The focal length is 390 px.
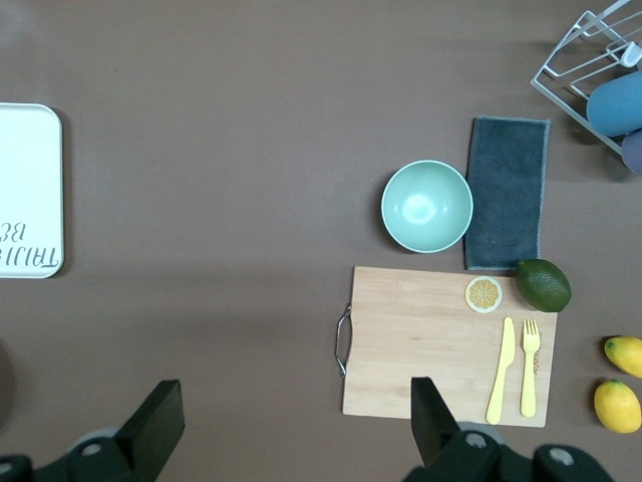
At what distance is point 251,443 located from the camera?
2.030ft

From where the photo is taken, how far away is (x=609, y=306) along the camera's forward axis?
2.022 ft

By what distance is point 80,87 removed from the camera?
0.587 metres

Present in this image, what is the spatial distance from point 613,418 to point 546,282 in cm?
25.1

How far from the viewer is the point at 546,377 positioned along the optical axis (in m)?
0.613

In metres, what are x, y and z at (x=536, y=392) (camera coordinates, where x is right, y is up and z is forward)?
(0.339, -0.238, 0.612)

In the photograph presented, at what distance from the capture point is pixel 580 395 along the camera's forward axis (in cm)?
62.2

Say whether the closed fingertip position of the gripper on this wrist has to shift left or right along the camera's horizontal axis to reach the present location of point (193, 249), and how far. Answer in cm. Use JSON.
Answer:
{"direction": "left", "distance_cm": 19.1}

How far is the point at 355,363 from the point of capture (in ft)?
1.985

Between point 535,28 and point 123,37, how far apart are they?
24.81 inches

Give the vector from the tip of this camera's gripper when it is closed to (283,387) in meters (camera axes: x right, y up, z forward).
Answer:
(-0.052, -0.169, 0.451)

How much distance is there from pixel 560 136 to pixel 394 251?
31.6 cm

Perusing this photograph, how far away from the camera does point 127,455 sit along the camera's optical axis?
0.109 m

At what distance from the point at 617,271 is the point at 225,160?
644mm

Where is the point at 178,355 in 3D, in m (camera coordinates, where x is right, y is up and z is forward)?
(-0.229, -0.179, 0.610)

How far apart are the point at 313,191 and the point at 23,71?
476mm

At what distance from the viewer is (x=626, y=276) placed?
614 millimetres

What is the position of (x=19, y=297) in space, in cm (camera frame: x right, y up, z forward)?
(-47.6, -8.6, 60.3)

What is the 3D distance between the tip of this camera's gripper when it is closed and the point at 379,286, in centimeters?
44.7

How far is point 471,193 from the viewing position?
0.600 meters

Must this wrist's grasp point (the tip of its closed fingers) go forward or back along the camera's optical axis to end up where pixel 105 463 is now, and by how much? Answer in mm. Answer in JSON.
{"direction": "back", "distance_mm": 67}

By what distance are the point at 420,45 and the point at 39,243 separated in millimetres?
662
